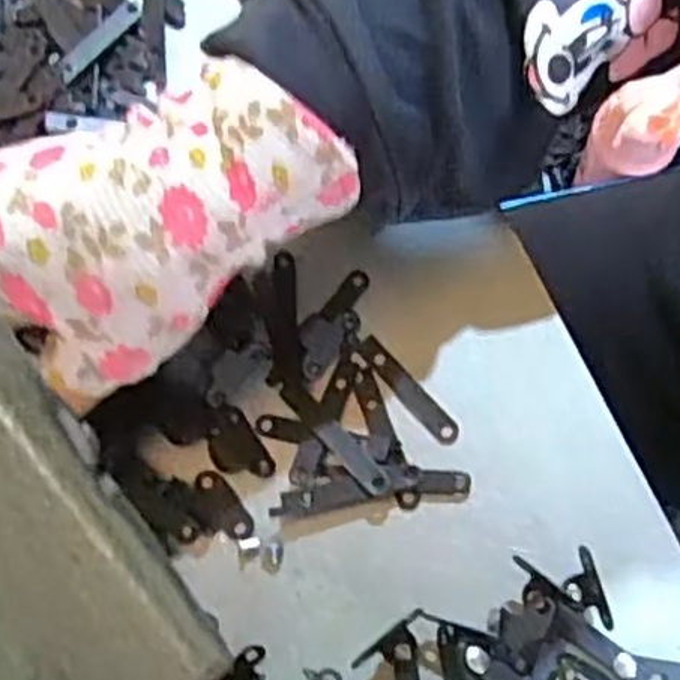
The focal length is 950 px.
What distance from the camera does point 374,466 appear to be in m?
0.336

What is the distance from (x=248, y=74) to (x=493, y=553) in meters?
0.173

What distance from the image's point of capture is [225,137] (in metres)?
0.296

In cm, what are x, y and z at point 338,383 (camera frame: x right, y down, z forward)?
(0.0, 1.7, 35.6)

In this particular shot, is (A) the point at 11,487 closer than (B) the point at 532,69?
Yes

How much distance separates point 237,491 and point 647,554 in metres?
0.148

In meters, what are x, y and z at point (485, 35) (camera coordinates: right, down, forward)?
(0.046, -0.093, 0.302)

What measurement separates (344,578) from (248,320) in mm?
102

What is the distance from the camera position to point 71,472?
15.3cm

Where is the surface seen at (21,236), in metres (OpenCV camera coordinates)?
(-0.087, -0.028, 0.290)

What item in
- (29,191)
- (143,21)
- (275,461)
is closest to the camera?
(29,191)

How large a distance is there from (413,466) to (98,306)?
11.8 centimetres

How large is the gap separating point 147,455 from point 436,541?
0.109 meters

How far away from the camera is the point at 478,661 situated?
30.3cm

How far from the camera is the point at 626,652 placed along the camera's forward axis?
30.5cm

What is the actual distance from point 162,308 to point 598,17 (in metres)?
0.161

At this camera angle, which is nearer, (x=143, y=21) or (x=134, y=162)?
(x=134, y=162)

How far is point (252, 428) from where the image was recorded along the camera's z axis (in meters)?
0.356

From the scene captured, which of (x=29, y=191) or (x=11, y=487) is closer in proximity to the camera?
(x=11, y=487)

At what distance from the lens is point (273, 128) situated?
0.961ft

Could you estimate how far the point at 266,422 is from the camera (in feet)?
1.169

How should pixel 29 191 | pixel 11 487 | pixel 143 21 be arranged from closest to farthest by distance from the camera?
pixel 11 487 → pixel 29 191 → pixel 143 21

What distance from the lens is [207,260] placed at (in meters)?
0.300
